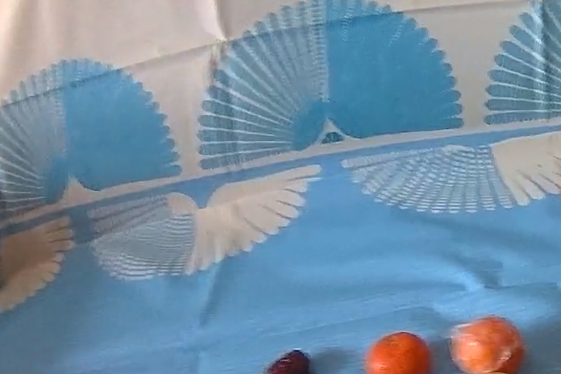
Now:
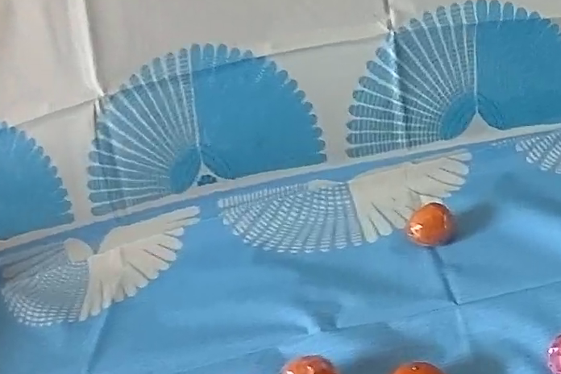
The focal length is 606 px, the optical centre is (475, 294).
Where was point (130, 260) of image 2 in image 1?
[244, 215]
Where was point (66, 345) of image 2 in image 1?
[170, 300]
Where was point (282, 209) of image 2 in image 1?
[417, 171]
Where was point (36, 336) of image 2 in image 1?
[133, 290]
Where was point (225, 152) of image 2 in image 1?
[354, 110]
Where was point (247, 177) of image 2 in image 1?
[377, 138]
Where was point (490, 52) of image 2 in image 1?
out of view
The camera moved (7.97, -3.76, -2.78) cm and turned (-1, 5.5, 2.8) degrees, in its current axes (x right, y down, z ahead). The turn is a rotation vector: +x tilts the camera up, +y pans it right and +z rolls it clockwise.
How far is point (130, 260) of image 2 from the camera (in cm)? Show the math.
Same point in image 1: (244, 215)
Lens distortion: too large to triangulate
Depth ≈ 55.3 cm
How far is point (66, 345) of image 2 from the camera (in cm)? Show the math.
Same point in image 1: (170, 300)
Lens distortion: too large to triangulate
Depth ≈ 47.0 cm
